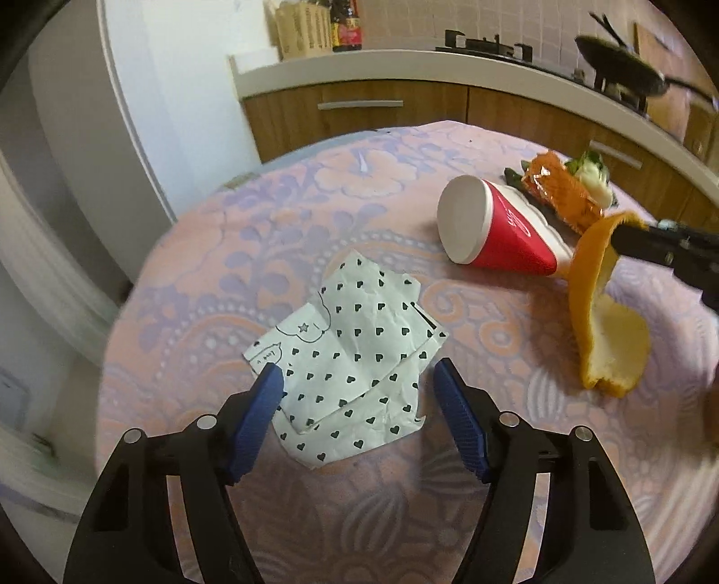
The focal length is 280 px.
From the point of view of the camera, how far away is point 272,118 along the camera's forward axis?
1.359 feet

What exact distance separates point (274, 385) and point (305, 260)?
8.6 centimetres

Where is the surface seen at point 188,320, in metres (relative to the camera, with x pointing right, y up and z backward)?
(-0.106, -0.014, -0.147)

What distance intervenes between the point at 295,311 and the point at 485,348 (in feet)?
0.330

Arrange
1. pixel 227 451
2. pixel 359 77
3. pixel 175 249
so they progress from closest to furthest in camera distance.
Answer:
pixel 227 451
pixel 175 249
pixel 359 77

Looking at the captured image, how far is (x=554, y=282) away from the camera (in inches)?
5.68

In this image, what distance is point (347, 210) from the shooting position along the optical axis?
19.6 centimetres

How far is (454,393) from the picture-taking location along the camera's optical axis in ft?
0.301

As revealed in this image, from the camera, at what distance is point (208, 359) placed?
13.1 cm

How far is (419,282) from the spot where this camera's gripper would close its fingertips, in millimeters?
59

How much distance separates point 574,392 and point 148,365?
24.2 centimetres

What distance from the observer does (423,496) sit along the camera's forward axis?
0.089m

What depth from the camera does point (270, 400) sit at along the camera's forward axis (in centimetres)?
10.1

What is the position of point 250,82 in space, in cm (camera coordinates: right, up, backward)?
(-19.2, 37.8, -34.7)

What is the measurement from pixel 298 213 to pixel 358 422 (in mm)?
154

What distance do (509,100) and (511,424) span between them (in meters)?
0.460

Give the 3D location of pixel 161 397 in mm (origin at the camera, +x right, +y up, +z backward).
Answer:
(-110, -56, -116)

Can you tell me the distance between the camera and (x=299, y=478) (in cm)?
9.6

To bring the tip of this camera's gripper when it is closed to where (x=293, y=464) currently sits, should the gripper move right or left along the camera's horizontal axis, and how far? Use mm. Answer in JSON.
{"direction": "left", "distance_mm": 28}

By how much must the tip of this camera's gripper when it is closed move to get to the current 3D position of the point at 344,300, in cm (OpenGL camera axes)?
(-0.7, 3.4, -0.1)

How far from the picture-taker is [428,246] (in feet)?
0.553

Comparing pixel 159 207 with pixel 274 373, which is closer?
pixel 274 373

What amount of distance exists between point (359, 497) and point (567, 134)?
54.6 cm

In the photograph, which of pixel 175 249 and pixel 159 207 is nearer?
pixel 175 249

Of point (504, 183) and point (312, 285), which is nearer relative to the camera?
point (312, 285)

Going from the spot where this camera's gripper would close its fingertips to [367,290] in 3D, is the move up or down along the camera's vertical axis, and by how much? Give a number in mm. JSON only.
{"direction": "up", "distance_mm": 38}

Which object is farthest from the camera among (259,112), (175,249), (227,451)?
(259,112)
